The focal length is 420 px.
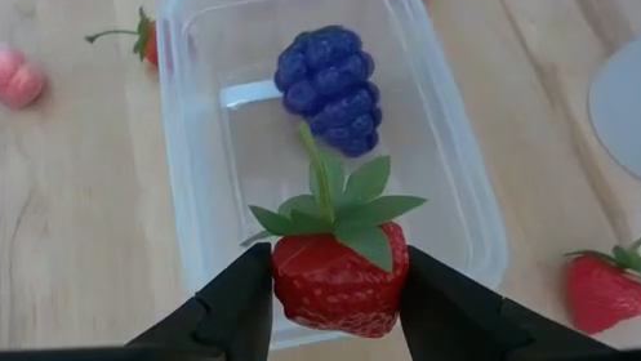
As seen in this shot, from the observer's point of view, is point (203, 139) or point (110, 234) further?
point (203, 139)

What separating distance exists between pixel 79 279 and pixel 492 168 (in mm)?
221

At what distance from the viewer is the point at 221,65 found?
9.37 inches

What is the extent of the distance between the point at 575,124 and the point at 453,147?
0.359 ft

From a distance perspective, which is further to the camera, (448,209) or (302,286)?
(448,209)

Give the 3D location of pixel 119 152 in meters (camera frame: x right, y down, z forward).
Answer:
(-0.109, -0.015, 0.222)

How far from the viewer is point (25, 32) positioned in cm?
24.5

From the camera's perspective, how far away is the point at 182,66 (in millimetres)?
187

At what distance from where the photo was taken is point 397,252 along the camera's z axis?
93 mm

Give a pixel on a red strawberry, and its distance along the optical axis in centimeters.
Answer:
(338, 275), 8.9 centimeters

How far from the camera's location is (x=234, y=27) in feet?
0.720

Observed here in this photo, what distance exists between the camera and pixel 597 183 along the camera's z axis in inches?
9.11

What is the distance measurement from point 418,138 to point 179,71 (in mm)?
128

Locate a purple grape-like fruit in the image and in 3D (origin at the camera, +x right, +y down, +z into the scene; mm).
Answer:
(332,88), at (5, -42, 191)

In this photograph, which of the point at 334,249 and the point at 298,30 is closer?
the point at 334,249

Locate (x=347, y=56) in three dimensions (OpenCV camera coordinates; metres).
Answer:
(0.012, -0.057, 0.193)

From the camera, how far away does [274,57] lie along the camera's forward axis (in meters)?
0.246

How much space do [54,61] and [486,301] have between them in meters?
0.266

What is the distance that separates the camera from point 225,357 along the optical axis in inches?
2.19
